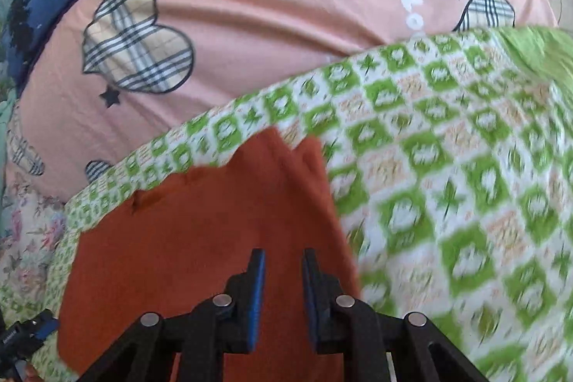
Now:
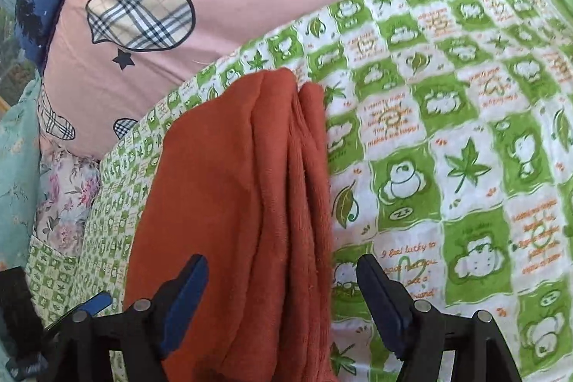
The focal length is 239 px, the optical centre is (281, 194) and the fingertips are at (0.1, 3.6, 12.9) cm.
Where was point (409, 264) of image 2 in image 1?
[419, 275]
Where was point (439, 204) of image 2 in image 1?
[433, 229]
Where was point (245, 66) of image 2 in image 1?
[239, 119]
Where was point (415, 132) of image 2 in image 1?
[407, 179]
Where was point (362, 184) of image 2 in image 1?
[370, 222]
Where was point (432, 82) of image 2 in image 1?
[415, 139]
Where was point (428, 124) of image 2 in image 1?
[417, 172]
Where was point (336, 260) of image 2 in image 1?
[360, 284]
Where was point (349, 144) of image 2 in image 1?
[354, 192]
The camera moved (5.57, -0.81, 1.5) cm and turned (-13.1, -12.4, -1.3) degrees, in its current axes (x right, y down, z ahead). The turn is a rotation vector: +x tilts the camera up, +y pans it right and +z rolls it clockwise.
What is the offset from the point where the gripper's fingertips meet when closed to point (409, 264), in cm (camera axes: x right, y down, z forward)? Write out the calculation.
Same point in image 1: (419, 275)
Lens distortion: too large to triangulate
Depth by eye ≈ 11.2 cm
Right of the camera ≈ 7.0 cm
Down from the camera ≈ 3.8 cm
Offset = (right, down, depth) − fingertips = (7.0, 3.8, 11.2) − (0.1, 3.6, 12.9) = (6.9, 0.2, -1.7) cm
Is that point where the fingertips would close? no
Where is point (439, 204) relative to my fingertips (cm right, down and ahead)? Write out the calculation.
Same point in image 1: (433, 229)
Lens distortion: too large to triangulate
Depth by eye ≈ 11.0 cm
Right of the camera ≈ 8.7 cm
Down from the camera ≈ 0.5 cm
Offset = (right, down, depth) − fingertips = (8.7, 0.5, 11.0) − (0.1, 3.6, 12.9) = (8.6, -3.1, -1.9) cm
Is that point where the fingertips would close? no
